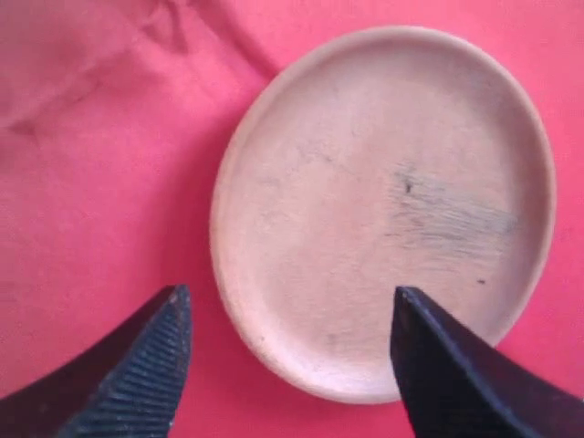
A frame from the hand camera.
Operator: How far off is point (123, 108) from whoever took this picture? (Unit: metres) Reply in plain English.
Robot: Looking through the camera, point (123, 108) is about 0.158 meters away.
Operator: How much distance separates the camera from point (486, 172)? (Unit: metres) Reply in plain English.
Robot: In camera coordinates, point (486, 172) has a depth of 0.197 meters.
Operator: Looking at this photo, is point (381, 303) or point (551, 277) farther from where the picture was taken? Reply in plain English.
Robot: When point (381, 303) and point (551, 277) are compared by camera distance, the farther is point (551, 277).
Operator: Please report the distance between the lens and point (424, 131). (Unit: metres) Reply in plain English.
Robot: Looking through the camera, point (424, 131) is about 0.186 meters away.
Operator: Who's closer to the camera, point (469, 109) or point (109, 156)? Reply in plain English.
Robot: Of point (469, 109) and point (109, 156), the camera is closer to point (109, 156).
Operator: Using depth, how far is point (486, 172) from point (424, 131)? (Unit: metres) Reply in plain English.
Robot: Point (486, 172) and point (424, 131) sit about 0.036 meters from each other.
